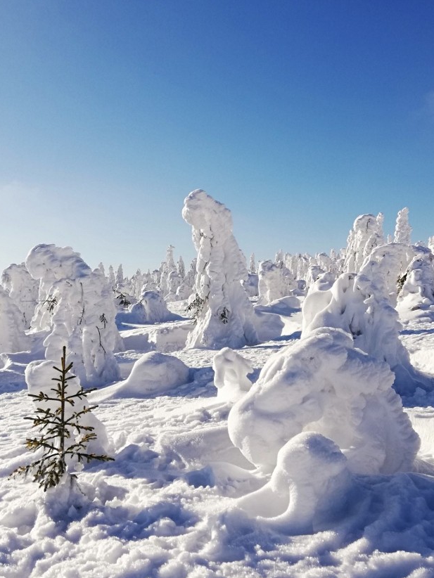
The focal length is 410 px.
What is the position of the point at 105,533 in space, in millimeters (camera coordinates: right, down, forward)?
(-1256, 2770, 4691)

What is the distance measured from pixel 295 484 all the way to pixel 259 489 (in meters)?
0.54

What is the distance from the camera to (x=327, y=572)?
349cm

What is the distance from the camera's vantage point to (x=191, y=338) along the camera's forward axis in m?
21.8

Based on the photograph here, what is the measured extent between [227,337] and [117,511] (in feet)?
50.4

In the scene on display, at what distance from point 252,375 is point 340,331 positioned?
7.21 metres

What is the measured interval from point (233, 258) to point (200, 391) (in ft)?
32.9

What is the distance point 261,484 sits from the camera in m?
5.37

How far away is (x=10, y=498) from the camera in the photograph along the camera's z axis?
6099mm

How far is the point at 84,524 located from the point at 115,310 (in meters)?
11.8

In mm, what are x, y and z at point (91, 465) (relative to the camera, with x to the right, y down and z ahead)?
(-2092, 2981, 6977)

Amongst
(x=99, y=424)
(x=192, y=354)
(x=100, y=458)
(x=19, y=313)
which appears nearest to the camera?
(x=100, y=458)

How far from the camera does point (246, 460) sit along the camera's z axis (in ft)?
22.0

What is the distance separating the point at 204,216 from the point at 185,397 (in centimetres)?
1085

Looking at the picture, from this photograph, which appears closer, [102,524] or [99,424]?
[102,524]

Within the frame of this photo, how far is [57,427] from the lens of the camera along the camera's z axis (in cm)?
539

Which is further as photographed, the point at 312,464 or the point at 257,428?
the point at 257,428

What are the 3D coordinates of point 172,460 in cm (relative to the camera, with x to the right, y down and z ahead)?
(-73, 286, 684)

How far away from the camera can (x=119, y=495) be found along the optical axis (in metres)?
5.71

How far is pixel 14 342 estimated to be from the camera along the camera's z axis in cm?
2693

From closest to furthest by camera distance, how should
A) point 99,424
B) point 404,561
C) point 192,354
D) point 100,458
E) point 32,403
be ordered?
1. point 404,561
2. point 100,458
3. point 99,424
4. point 32,403
5. point 192,354

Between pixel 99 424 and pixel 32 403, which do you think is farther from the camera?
pixel 32 403

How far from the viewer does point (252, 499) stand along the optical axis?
15.4 ft
